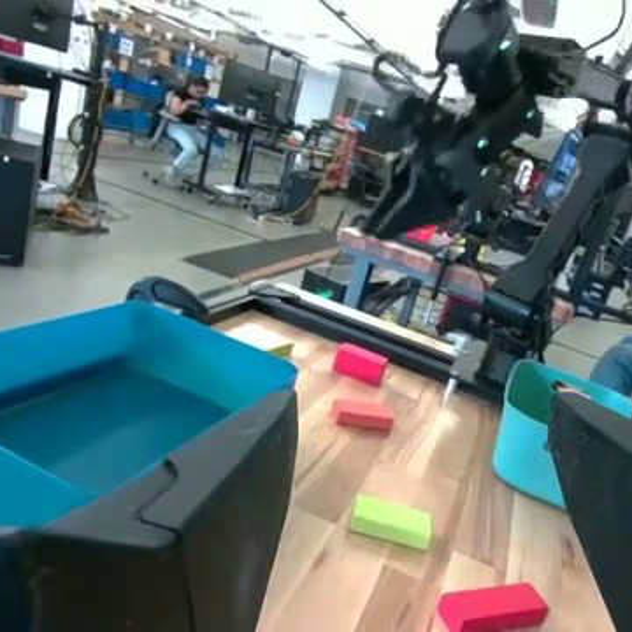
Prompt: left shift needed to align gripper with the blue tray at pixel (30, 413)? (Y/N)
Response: Y

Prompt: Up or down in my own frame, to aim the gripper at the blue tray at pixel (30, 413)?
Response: down

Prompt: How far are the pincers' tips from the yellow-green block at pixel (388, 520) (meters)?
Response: 0.348 m

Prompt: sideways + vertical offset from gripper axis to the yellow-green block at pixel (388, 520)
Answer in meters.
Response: 0.007 m to the left; 0.234 m down

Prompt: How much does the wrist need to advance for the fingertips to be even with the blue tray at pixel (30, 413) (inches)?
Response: 11.6 in

